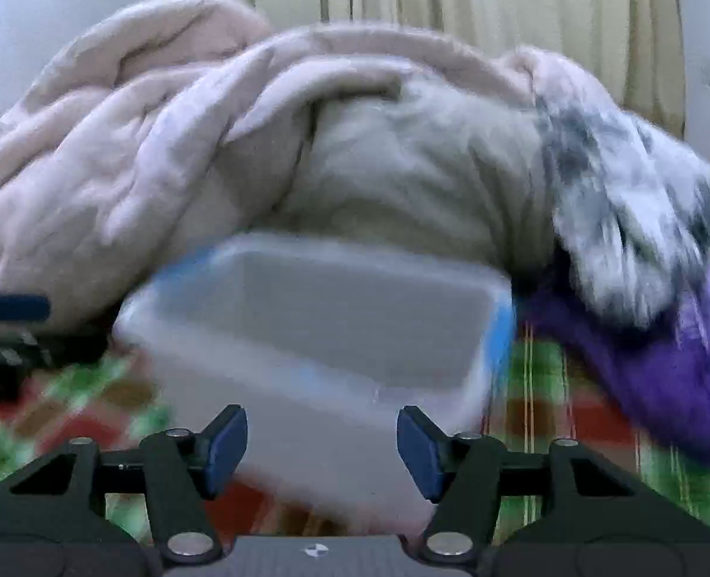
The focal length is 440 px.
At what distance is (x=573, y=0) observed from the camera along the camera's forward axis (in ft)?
4.748

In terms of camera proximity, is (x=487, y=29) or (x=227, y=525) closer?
(x=227, y=525)

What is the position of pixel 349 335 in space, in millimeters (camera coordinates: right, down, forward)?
(-5, 46, 428)

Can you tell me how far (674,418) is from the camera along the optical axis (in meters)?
0.317

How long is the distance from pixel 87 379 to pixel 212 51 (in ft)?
1.893

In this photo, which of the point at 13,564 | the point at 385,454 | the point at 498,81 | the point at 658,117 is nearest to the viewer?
the point at 13,564

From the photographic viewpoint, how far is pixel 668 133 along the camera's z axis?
5.095ft

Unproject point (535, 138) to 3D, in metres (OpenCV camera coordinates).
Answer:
(0.242, -0.201, 0.531)

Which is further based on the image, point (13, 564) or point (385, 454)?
point (385, 454)

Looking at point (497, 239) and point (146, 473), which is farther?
point (497, 239)

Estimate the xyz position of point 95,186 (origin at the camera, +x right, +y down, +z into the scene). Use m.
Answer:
(-0.323, -0.132, 0.476)

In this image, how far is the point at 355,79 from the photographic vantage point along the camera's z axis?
0.520 meters

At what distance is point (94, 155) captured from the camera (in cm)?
47.8

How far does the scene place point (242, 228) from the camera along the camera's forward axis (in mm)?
610

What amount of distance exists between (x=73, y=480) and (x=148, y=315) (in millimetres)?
294

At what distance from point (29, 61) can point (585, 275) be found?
2.033 meters

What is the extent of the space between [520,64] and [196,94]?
2.035ft

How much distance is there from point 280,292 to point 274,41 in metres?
0.342

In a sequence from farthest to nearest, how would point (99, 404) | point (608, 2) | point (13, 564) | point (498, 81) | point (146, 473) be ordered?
point (608, 2), point (498, 81), point (99, 404), point (146, 473), point (13, 564)

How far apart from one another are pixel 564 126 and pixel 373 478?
51.9cm

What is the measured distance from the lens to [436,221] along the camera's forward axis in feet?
1.701

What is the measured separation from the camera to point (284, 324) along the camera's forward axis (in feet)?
1.493

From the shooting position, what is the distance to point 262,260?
1.428ft
